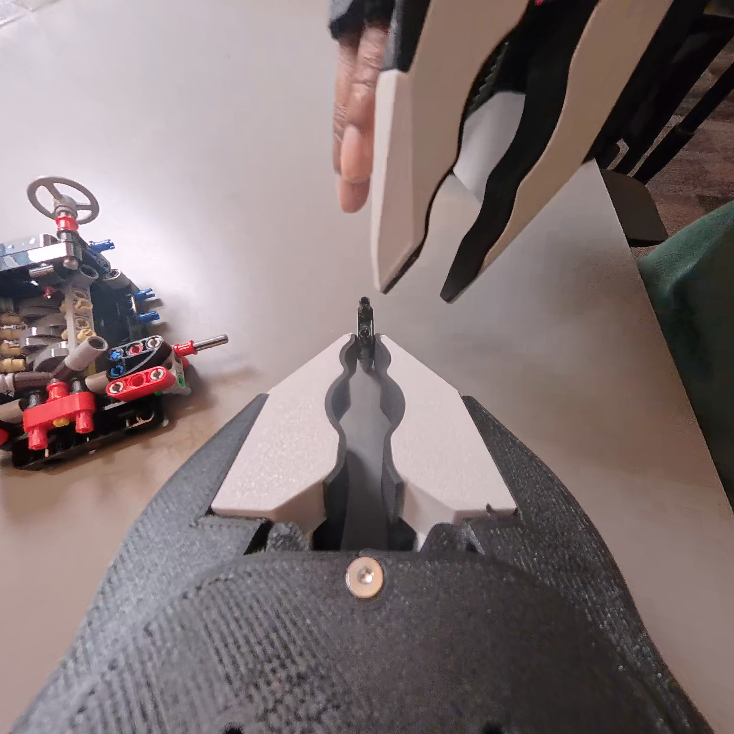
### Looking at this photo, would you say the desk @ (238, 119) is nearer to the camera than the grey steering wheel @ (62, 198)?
no

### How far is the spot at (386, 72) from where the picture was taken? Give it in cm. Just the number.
8.0

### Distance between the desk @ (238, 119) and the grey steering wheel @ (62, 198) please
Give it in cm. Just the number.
16.0

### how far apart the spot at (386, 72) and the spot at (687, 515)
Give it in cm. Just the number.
22.1

